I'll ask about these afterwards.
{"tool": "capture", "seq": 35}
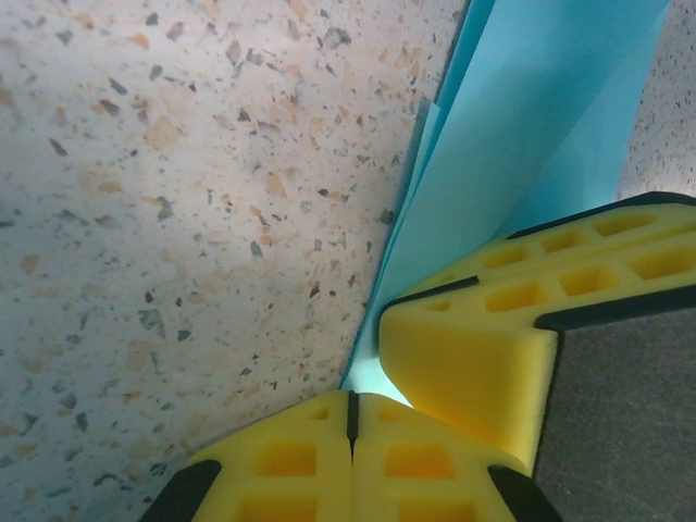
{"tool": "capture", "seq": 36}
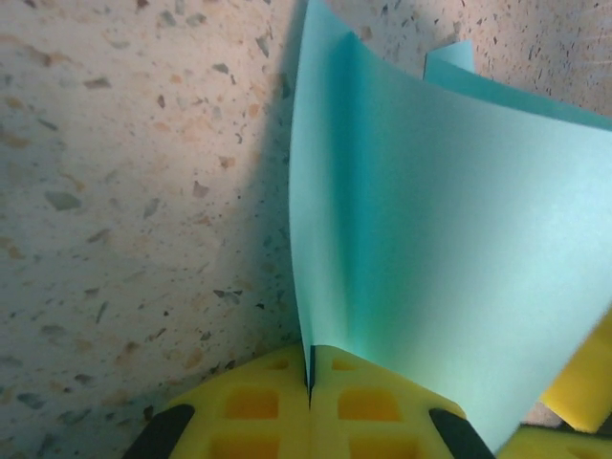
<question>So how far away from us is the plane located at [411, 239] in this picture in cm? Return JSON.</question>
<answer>{"estimate_cm": 9.2}</answer>
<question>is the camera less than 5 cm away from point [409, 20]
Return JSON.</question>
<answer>{"estimate": false}</answer>
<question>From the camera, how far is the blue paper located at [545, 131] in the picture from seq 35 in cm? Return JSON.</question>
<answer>{"estimate_cm": 11.3}</answer>
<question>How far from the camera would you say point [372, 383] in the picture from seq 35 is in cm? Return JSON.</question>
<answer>{"estimate_cm": 9.8}</answer>
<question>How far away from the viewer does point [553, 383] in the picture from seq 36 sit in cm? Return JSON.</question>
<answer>{"estimate_cm": 12.9}</answer>
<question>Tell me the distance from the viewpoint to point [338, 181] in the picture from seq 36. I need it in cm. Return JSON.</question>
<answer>{"estimate_cm": 8.8}</answer>
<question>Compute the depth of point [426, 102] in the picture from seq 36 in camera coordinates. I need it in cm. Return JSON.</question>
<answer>{"estimate_cm": 8.1}</answer>
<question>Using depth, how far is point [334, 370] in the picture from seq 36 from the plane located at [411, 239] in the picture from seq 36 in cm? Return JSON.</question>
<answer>{"estimate_cm": 3.7}</answer>
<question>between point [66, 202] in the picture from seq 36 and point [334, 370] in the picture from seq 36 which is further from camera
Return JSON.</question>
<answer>{"estimate": "point [334, 370] in the picture from seq 36"}</answer>
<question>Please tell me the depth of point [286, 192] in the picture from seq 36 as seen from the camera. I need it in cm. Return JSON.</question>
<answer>{"estimate_cm": 8.1}</answer>
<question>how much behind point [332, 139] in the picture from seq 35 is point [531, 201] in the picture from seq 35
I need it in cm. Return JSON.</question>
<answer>{"estimate_cm": 3.7}</answer>
